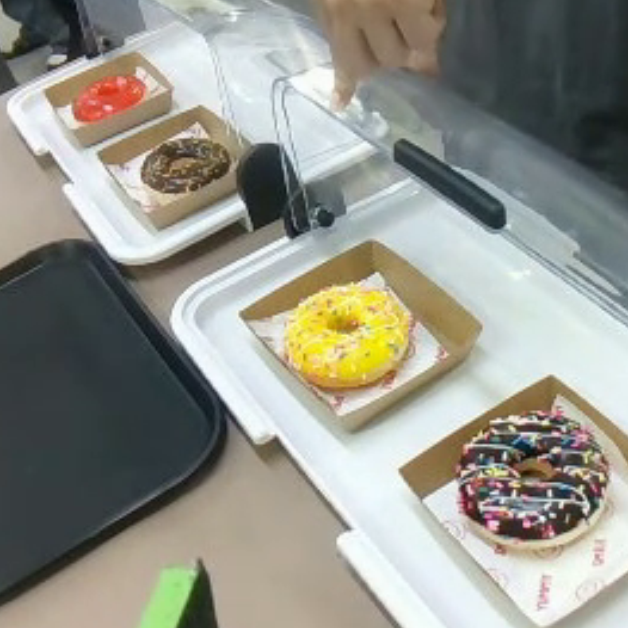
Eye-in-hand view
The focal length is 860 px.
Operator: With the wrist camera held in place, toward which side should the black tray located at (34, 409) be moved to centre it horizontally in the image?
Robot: right
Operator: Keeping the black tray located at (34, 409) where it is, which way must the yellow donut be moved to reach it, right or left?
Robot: left
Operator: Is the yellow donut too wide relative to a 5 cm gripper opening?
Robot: yes
